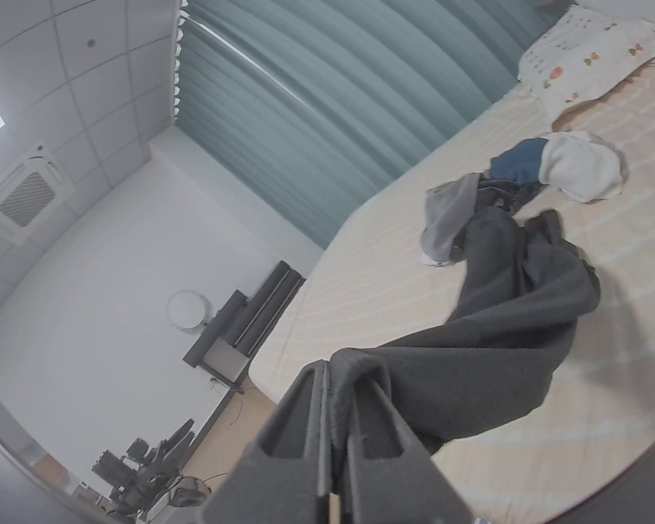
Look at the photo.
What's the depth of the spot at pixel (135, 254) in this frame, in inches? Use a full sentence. In this image, the depth of the spot at pixel (135, 254) is roughly 105.9 in.
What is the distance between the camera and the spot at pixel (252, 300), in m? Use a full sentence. The range from the camera to the spot at pixel (252, 300) is 2.896 m.
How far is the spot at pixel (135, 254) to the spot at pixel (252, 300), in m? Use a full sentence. A string stretched from the spot at pixel (135, 254) to the spot at pixel (252, 300) would measure 1.620 m.
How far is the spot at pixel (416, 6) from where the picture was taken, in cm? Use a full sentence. Measured from the camera, the spot at pixel (416, 6) is 93.1 cm away.
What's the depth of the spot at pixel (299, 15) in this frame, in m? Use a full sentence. The distance between the lens and the spot at pixel (299, 15) is 1.219 m.
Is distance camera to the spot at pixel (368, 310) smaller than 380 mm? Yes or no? No
